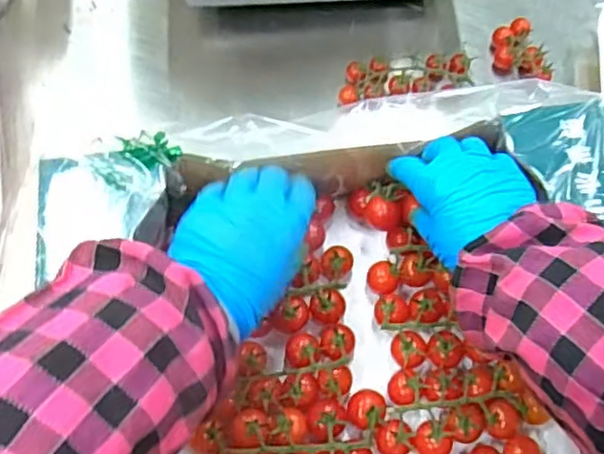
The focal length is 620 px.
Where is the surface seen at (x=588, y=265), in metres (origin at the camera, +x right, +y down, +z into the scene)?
(0.148, 0.020, 0.303)

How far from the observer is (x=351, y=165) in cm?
45.4

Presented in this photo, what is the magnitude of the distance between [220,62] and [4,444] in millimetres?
520

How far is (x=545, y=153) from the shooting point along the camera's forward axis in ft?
1.324

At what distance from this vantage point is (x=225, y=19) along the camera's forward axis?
72.4 cm

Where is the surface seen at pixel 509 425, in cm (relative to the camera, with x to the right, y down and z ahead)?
(14.4, 13.7, 41.1)

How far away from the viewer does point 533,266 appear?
1.040 feet

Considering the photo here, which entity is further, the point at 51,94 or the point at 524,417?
the point at 51,94

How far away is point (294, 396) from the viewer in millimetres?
424

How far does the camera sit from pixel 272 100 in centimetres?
68.8

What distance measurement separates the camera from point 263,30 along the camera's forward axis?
2.349ft

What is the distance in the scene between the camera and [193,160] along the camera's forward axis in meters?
0.433

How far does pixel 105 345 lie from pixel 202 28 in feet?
1.669

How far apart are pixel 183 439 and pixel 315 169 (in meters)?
0.207

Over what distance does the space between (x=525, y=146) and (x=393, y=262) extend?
12.5cm

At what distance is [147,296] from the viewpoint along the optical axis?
0.319 m

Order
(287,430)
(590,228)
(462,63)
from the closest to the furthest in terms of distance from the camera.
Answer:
(590,228)
(287,430)
(462,63)

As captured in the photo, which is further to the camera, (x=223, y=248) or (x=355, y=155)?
(x=355, y=155)

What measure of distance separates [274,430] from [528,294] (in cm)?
19.6

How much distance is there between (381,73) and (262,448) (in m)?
0.407

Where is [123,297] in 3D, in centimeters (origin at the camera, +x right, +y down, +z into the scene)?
(-8.4, 3.4, 31.2)

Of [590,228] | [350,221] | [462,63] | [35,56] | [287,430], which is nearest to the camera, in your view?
[590,228]

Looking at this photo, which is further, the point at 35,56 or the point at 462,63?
the point at 35,56
